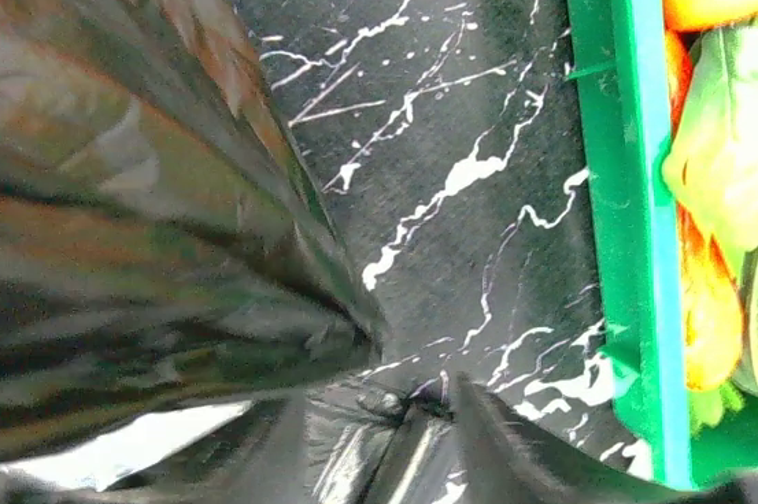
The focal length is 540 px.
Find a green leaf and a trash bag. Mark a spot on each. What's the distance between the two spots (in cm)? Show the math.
Green leaf: pixel (743, 167), depth ≈ 19.2 cm
Trash bag: pixel (148, 262), depth ≈ 20.8 cm
Offset in the image plane ≈ 22.4 cm
Depth offset = 20.8 - 19.2 = 1.6 cm
Distance = √(offset in the image plane² + depth offset²) = √(22.4² + 1.6²) = 22.5 cm
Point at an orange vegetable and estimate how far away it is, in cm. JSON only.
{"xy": [697, 6], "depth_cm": 16.6}
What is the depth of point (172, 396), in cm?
22.4
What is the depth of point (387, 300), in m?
0.243
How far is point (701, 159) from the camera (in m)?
0.186
